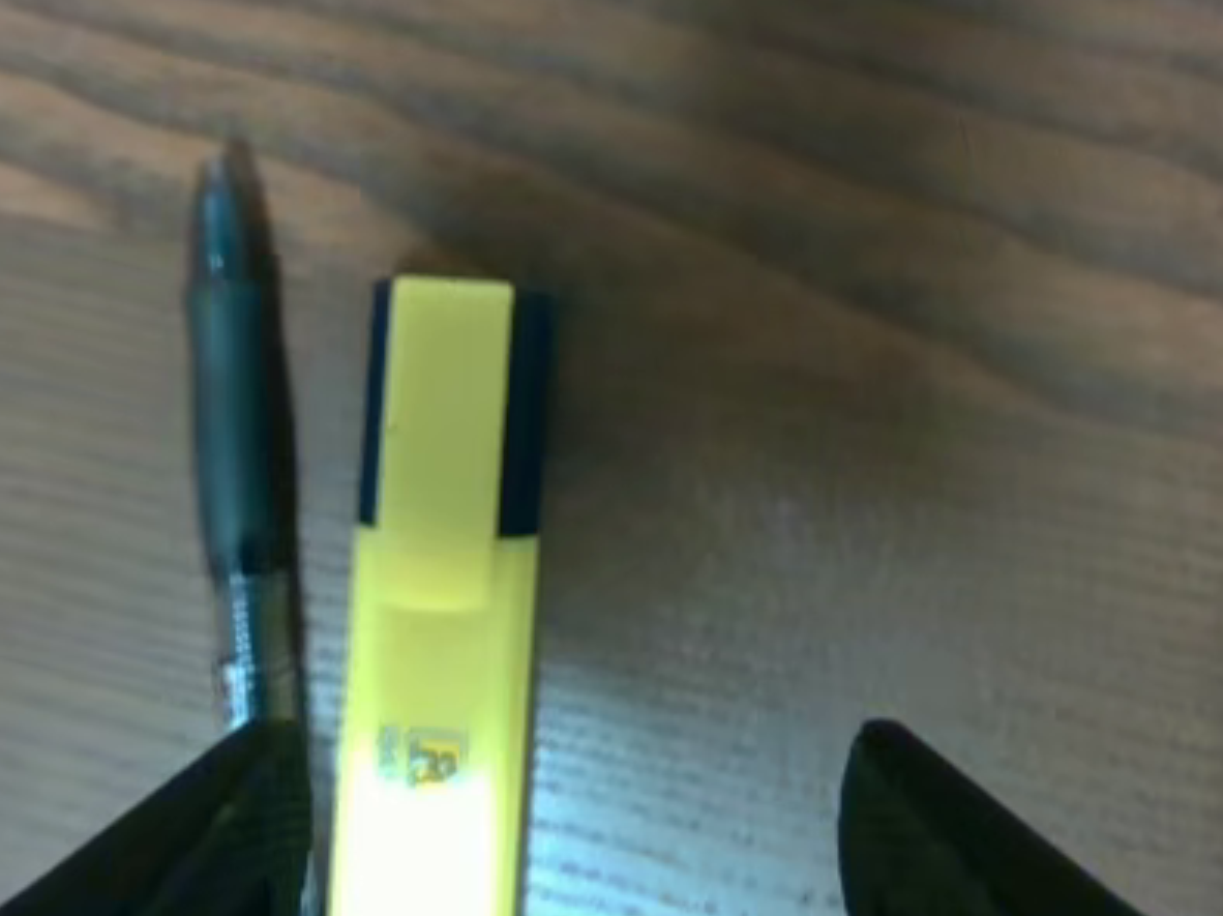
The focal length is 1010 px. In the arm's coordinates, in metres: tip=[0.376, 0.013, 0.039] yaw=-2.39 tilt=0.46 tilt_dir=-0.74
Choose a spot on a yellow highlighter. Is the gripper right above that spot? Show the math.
Yellow highlighter: pixel (445, 566)
Where the gripper would land: (573, 653)
Error right in the picture ~ -0.016 m
Error up in the picture ~ 0.015 m
Picture right, in the arm's axes = (cos(yaw), sin(yaw)) = (cos(-2.39), sin(-2.39)) = (-0.731, -0.683)
Picture up, in the arm's axes = (-sin(yaw), cos(yaw)) = (0.683, -0.731)
Move = error right * picture right + error up * picture up = -0.016 * (-0.731, -0.683) + 0.015 * (0.683, -0.731) = (0.022, 0.000) m
Target = tip + move = (0.376, 0.013) + (0.022, 0.000) = (0.398, 0.013) m
Distance to move = sqrt(0.022**2 + 0.000**2) = 0.022 m
Lined up (within 0.02 m)? 0.022 >= 0.02, so no
